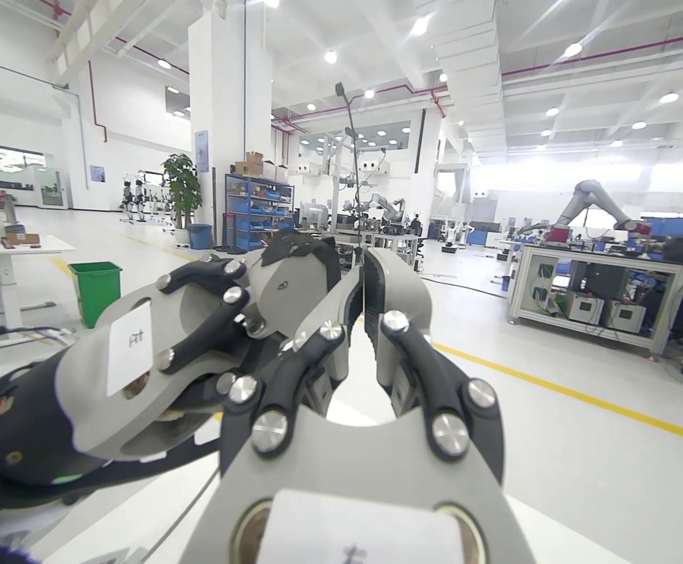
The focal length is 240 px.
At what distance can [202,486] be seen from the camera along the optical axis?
33.9 centimetres

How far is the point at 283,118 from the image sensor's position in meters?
6.71

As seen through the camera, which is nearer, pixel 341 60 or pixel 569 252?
pixel 569 252

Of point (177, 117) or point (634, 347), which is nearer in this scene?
point (634, 347)

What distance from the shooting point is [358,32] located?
434.7 cm

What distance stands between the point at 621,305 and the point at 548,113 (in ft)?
17.30

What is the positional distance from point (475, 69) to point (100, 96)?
26.964ft

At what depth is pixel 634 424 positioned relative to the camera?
1.42 meters

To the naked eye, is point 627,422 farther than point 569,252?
No

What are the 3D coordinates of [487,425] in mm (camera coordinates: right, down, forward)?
(33, 42, 62)

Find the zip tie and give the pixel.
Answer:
(356, 161)

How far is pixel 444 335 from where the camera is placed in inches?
93.14

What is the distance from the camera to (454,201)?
6.76 metres

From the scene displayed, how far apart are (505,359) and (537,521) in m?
1.98

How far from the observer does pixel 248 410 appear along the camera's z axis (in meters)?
0.07

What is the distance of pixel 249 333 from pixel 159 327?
0.132 ft

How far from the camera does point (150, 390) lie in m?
0.09

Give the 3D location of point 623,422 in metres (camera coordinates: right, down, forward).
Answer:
(1.585, 0.958, 1.435)
